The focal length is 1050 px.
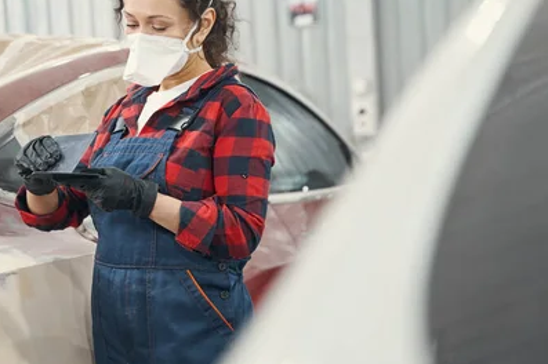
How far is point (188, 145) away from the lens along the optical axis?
2.06 meters

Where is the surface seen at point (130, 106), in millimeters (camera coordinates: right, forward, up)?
(-302, 2232, 158)

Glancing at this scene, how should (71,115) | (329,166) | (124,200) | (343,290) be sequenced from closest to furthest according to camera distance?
(343,290) < (124,200) < (71,115) < (329,166)

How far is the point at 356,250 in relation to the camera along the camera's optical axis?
2.48 ft

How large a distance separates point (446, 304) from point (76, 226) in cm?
162

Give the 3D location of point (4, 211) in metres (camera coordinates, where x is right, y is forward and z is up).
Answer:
(-0.57, 2.27, -0.06)

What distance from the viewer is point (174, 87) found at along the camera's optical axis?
2.19 meters

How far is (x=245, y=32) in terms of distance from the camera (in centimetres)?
619

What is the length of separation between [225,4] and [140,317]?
2.37ft

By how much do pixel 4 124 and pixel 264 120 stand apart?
0.61 metres

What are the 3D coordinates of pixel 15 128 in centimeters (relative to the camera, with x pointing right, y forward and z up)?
(-57, 235, 12)

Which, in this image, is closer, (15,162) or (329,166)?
(15,162)

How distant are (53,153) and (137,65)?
25 centimetres

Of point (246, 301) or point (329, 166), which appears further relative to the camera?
point (329, 166)

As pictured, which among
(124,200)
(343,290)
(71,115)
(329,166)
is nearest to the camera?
(343,290)

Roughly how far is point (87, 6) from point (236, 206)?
5.11m

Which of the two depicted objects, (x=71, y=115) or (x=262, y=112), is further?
(x=71, y=115)

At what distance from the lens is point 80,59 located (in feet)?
8.47

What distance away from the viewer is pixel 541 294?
791 millimetres

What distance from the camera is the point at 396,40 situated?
5.79 metres

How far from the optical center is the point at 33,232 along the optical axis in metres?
2.26

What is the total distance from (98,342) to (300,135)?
1369 mm

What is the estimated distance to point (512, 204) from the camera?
0.82 meters
